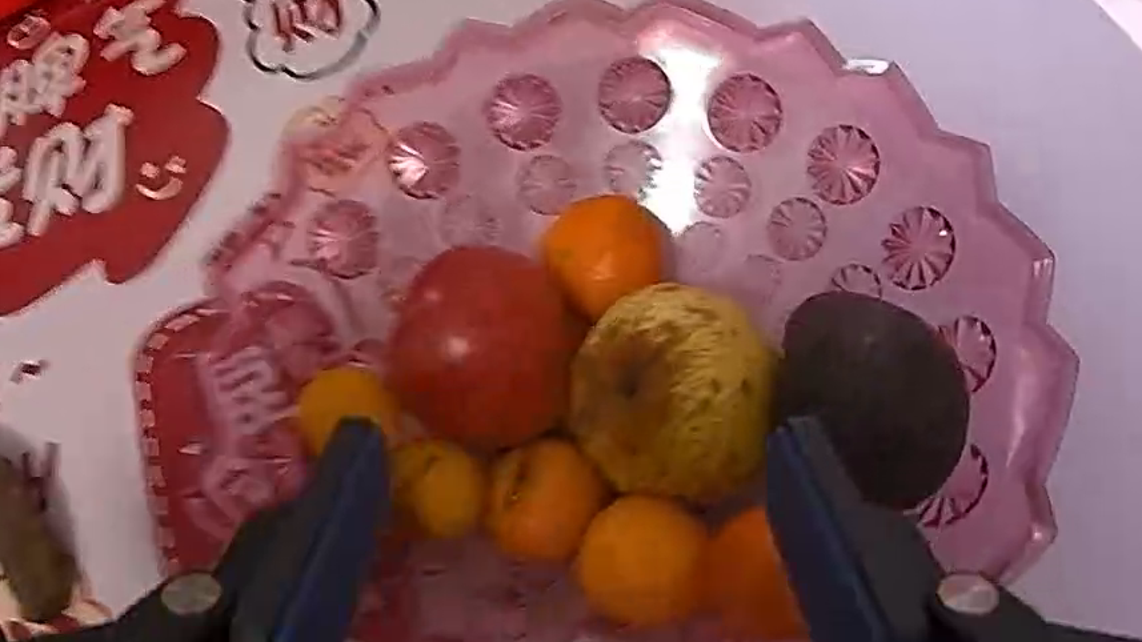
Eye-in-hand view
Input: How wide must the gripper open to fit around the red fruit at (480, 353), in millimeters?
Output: 55 mm.
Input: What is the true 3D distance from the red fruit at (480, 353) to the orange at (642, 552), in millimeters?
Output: 76 mm.
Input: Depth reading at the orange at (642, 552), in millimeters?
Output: 212 mm.
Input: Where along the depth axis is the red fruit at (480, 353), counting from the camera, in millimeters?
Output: 241 mm.
